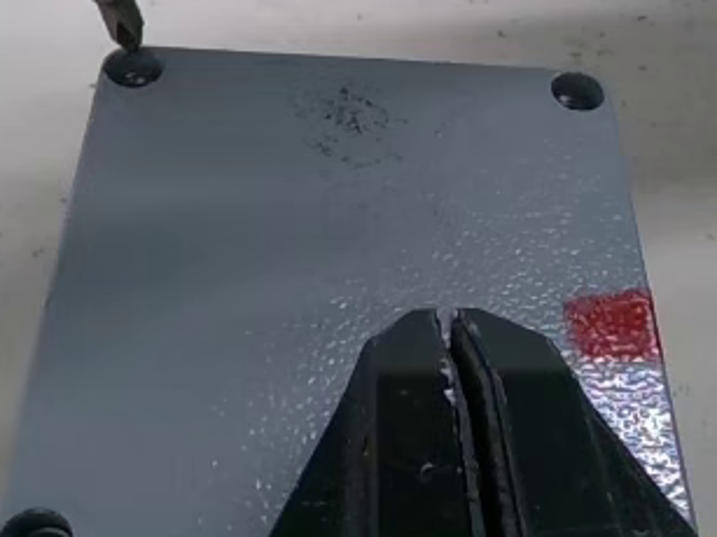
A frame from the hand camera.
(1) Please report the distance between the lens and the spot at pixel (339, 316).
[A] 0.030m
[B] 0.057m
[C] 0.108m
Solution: [C]
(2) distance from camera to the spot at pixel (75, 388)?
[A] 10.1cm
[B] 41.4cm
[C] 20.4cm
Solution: [A]
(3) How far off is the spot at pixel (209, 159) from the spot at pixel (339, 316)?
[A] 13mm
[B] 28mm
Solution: [B]
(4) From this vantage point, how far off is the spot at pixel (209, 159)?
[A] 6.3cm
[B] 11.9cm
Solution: [B]
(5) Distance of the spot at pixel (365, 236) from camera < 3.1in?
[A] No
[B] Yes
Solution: [A]
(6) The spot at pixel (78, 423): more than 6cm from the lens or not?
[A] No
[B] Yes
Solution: [B]
